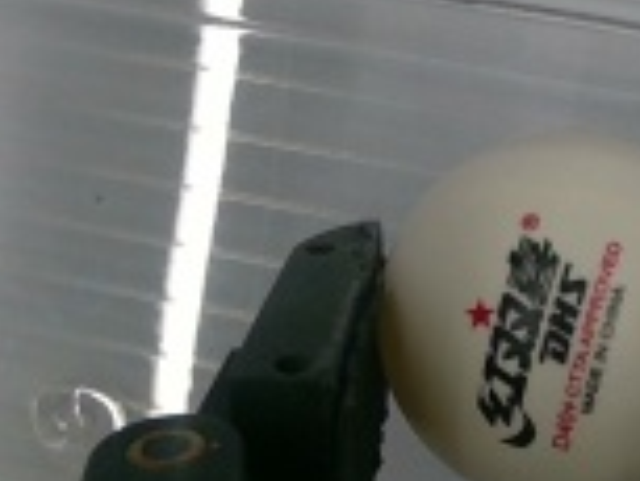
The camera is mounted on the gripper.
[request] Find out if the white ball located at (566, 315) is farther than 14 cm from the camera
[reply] no
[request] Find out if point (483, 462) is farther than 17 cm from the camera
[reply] no
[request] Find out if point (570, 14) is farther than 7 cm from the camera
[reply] yes
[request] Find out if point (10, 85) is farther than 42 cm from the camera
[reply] no
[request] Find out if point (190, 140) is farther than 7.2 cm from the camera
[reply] yes
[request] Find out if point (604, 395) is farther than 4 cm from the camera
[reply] yes
